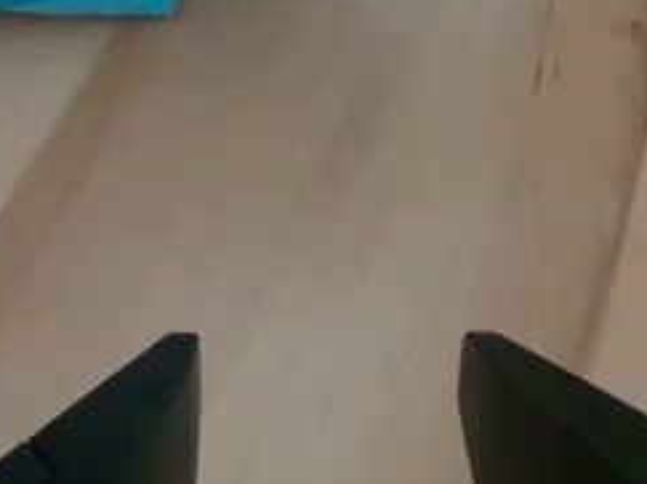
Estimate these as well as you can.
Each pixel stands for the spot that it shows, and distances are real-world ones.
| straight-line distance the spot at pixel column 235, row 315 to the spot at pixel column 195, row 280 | 1.2 centimeters. |
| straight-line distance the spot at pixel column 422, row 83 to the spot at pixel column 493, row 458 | 14.9 centimeters. |
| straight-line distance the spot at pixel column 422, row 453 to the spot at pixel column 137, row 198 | 8.8 centimeters. |
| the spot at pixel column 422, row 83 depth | 23.0 centimeters. |
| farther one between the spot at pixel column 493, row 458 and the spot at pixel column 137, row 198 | The spot at pixel column 137, row 198. |
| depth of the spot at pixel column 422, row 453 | 18.9 centimeters. |
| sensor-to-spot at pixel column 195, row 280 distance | 19.8 centimeters. |
